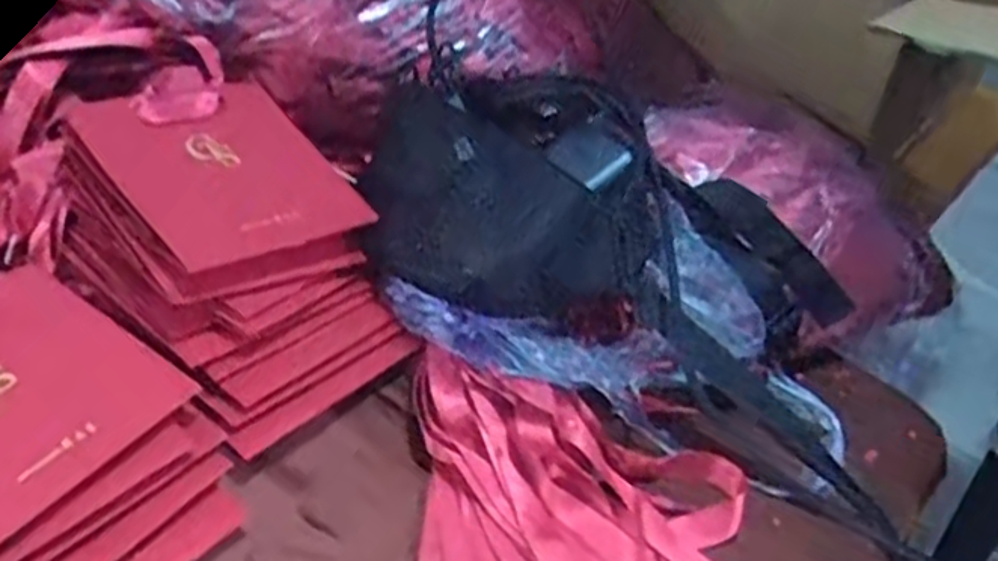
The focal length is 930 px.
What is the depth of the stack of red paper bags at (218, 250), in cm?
56.4
